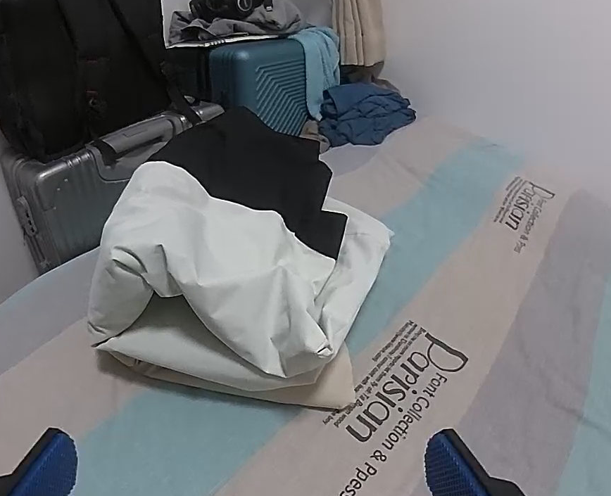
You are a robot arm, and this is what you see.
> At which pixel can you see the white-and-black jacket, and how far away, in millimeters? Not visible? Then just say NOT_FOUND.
(237, 286), 345 mm
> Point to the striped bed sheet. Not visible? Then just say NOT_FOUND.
(561, 392)
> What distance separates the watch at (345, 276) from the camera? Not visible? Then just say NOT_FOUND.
NOT_FOUND
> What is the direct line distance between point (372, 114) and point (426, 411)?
764 mm
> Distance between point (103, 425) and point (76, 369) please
83 mm
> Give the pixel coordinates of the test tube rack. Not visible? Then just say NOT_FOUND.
NOT_FOUND
